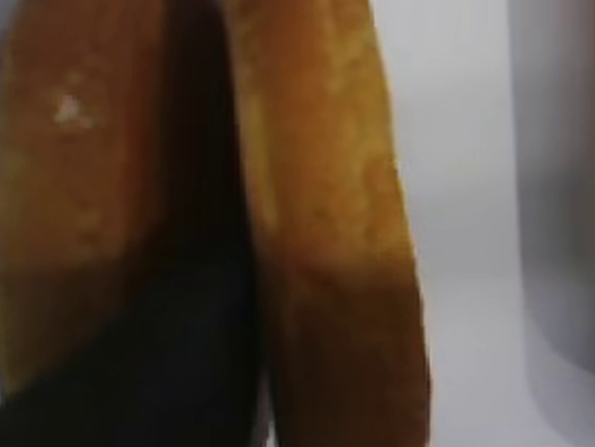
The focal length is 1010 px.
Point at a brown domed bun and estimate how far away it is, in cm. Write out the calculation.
Pixel: (343, 311)
Edges: (257, 252), (409, 234)
Size in the image = sqrt((409 - 257)^2 + (252 - 234)^2) = 153 px
Actual size ≈ 1.7 cm
Depth = focal length * actual size / size in the image = 1010 * 1.7 / 153 = 11.2 cm
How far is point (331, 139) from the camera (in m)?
0.117
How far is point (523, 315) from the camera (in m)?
0.237
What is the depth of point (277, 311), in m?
0.113
